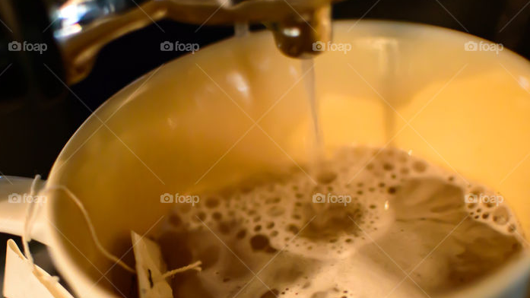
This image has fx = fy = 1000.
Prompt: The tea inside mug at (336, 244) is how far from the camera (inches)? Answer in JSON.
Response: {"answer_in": 7.5}

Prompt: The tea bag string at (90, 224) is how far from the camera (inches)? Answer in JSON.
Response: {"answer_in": 6.7}

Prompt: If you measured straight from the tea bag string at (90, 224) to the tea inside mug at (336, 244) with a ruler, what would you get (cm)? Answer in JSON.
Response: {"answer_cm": 5.0}

